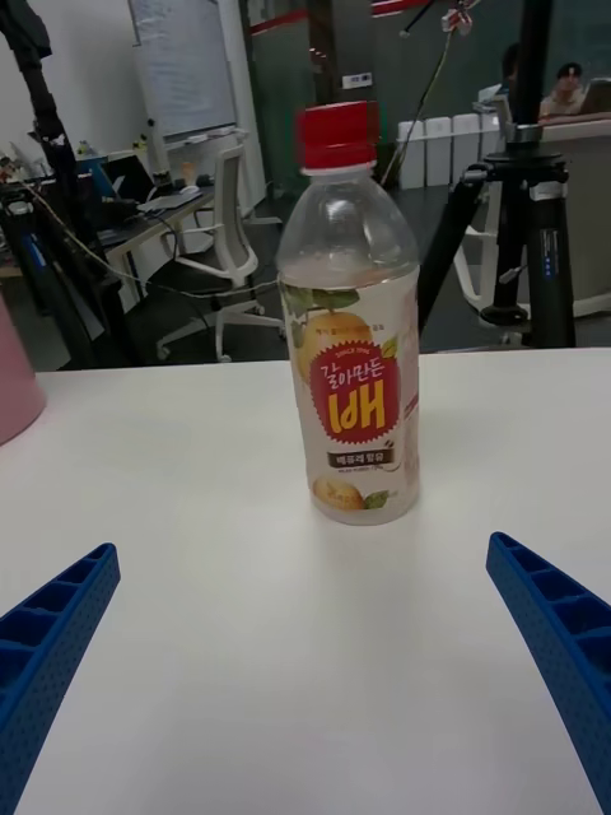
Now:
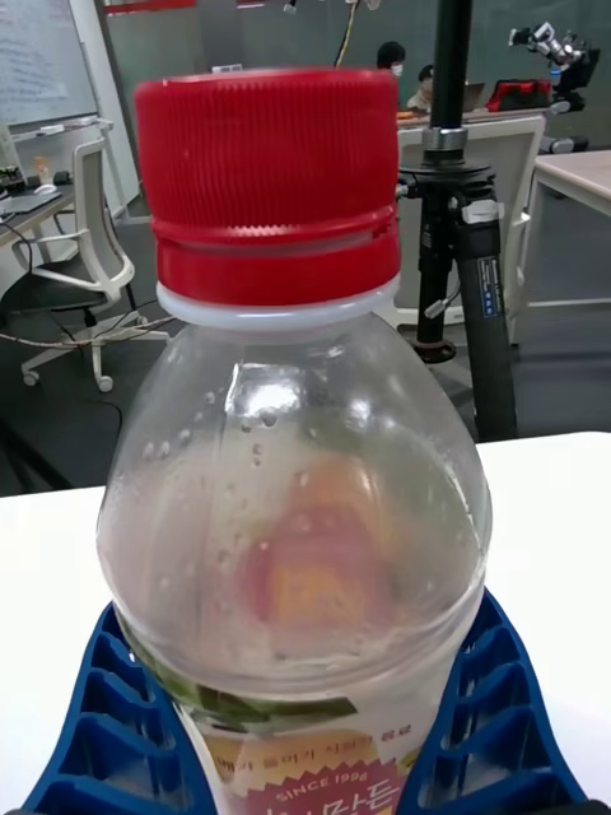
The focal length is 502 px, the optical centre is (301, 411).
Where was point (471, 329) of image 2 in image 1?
[532, 288]
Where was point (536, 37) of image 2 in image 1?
out of view
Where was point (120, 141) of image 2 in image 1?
[253, 149]
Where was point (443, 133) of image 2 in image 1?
[520, 127]
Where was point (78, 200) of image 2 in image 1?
[217, 198]
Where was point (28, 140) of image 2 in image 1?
[178, 148]
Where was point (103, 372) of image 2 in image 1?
[224, 351]
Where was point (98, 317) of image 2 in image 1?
[223, 303]
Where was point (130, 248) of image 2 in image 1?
[254, 246]
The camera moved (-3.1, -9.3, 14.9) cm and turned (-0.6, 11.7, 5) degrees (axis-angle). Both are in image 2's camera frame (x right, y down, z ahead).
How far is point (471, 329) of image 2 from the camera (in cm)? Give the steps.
In image 1: (532, 288)
Lens distortion: small
Corrected for the turn = (532, 288) rotated by (0.6, -11.7, -5) degrees = (407, 277)
Parallax in x = 407 - 471 = -64 px
Pixels from centre = 407 - 301 = 106 px
Depth = (focal length · move right - pixels from centre · move ahead) / parallax = (502 · (-3.1) - 106 · 14.9) / (-64) = (-1556.2 - 1579.4) / (-64) = -3135.6 / (-64) = 49.0 cm
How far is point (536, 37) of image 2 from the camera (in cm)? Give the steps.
In image 1: out of view, so can't triangulate
Estimated depth ≈ 409.8 cm
